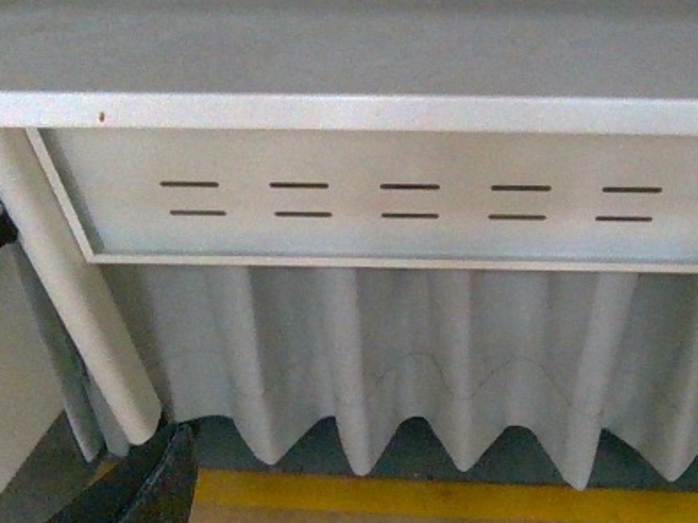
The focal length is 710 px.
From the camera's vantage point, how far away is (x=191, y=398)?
2.602 ft

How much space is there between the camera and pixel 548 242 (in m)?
0.557

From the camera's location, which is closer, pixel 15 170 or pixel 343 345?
pixel 15 170

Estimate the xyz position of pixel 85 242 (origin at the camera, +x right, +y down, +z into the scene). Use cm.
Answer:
(-20.9, -1.4, 57.9)

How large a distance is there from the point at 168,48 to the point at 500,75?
211mm

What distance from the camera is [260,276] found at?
28.00 inches

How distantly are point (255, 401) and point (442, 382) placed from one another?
203 mm

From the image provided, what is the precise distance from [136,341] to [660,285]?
1.792 feet

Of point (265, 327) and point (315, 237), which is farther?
point (265, 327)

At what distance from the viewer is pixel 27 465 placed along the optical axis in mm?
692

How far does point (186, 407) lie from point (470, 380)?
31.8cm

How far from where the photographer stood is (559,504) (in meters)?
0.764

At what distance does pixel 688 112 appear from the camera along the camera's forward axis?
1.201 feet

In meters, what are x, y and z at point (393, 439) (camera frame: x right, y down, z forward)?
(0.052, 0.207, 0.815)

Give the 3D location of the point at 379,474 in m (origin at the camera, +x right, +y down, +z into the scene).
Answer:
(0.036, 0.250, 0.822)

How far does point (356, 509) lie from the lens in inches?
30.56

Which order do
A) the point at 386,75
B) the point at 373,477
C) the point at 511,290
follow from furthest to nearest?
the point at 373,477, the point at 511,290, the point at 386,75

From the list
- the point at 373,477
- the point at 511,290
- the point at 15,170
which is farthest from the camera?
the point at 373,477

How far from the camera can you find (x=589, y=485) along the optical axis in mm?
782

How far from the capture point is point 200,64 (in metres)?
0.432

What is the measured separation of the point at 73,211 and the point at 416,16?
0.981ft

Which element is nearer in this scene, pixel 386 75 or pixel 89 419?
pixel 386 75

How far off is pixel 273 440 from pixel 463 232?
36.6cm
